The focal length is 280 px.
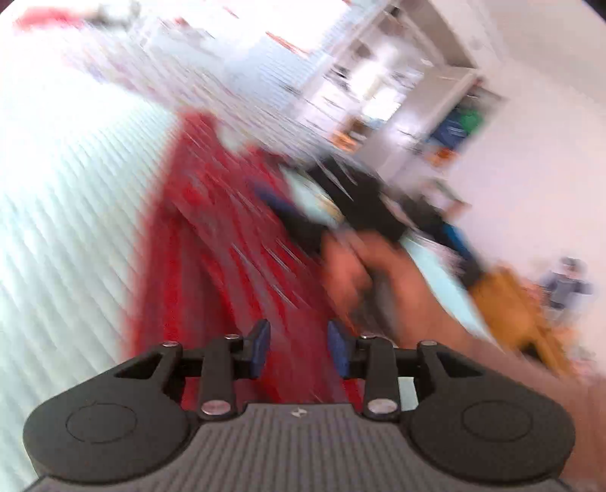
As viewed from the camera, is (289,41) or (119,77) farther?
(289,41)

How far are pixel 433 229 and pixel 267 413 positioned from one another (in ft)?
6.749

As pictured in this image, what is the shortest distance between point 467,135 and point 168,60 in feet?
8.245

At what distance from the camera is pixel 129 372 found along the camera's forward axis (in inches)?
2.76

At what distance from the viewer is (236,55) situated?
5.087 feet

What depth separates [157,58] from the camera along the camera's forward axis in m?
0.751

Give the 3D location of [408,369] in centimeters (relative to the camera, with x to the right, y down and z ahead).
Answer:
(3.7, 3.8, 8.6)

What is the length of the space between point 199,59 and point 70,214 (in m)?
1.921

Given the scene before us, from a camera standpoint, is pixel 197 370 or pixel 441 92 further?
pixel 441 92

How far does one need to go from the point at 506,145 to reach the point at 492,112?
436 mm

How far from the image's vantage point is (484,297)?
4.266 feet

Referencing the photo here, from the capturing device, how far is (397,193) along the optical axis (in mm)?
2600

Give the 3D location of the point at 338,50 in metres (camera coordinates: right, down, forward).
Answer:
(0.290, -1.567, 1.707)

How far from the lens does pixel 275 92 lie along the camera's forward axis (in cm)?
183.9

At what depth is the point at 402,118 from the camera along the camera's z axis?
253.8 centimetres

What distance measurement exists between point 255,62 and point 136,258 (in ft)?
6.534

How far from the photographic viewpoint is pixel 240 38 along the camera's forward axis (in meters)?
1.464

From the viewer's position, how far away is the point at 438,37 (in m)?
1.869

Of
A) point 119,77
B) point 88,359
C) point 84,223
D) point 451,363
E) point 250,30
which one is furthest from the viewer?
point 250,30

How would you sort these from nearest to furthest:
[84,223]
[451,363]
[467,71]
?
[451,363] < [84,223] < [467,71]

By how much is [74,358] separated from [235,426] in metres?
0.140

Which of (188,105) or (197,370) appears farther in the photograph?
(188,105)

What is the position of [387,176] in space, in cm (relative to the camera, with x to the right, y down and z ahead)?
(82.2, -77.5, 250.9)
